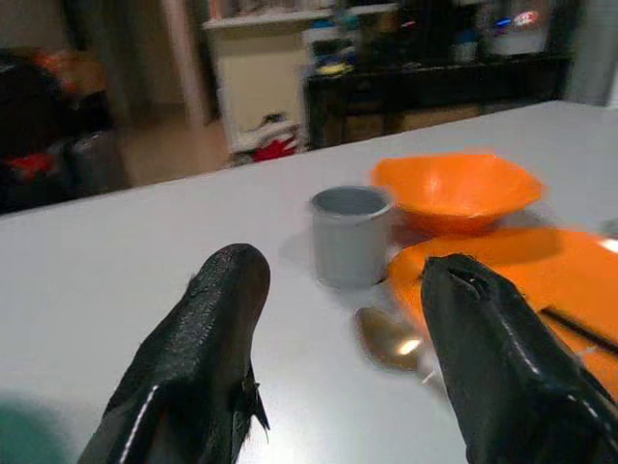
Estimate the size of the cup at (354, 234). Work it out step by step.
True size ≈ 10.7 cm
Endpoints: (351, 186), (358, 288)
Apparent size = sqrt((358 - 351)^2 + (288 - 186)^2) = 102 px
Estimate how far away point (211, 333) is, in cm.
6.5
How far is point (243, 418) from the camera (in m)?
0.077
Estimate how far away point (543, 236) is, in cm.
42.9
